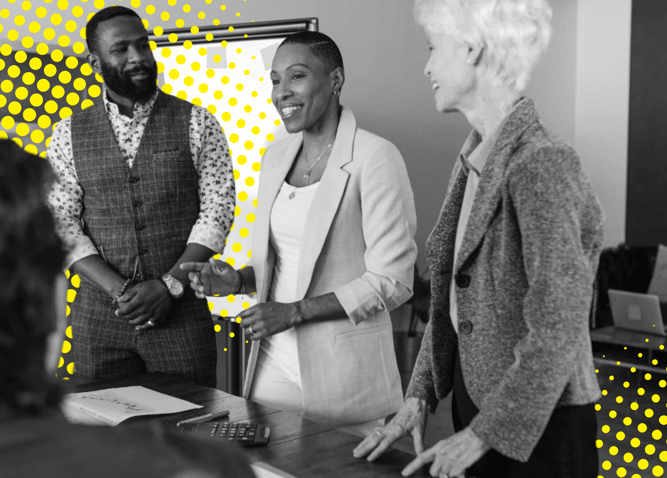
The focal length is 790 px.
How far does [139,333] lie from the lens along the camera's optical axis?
2398 mm

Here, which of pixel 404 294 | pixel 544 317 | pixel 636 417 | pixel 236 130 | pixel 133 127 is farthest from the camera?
pixel 636 417

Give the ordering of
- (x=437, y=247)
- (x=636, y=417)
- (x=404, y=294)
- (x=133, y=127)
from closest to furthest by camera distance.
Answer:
(x=437, y=247), (x=404, y=294), (x=133, y=127), (x=636, y=417)

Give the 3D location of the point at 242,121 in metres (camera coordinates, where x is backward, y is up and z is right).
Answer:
(-3.84, 0.57, -0.44)

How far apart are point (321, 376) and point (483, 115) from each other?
88 centimetres

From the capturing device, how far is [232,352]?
382 centimetres

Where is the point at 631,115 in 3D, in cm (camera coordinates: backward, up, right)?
(-716, 112, 269)

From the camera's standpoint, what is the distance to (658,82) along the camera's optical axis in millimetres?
6962

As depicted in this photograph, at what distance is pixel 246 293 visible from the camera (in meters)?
2.27

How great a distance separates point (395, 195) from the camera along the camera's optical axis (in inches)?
83.1

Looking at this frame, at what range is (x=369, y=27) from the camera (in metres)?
5.50

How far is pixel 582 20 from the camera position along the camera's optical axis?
750 cm

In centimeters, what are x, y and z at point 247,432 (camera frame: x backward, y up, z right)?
(-157, -38, -17)

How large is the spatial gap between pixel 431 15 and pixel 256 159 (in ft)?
7.82

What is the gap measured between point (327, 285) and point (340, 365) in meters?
0.22

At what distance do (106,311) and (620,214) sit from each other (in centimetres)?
600

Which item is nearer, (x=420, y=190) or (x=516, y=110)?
(x=516, y=110)

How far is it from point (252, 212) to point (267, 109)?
1.67ft

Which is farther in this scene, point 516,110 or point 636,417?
point 636,417

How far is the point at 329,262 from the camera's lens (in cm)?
216

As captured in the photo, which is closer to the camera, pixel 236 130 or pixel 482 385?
pixel 482 385

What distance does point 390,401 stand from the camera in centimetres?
218

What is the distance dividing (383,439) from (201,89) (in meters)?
2.77
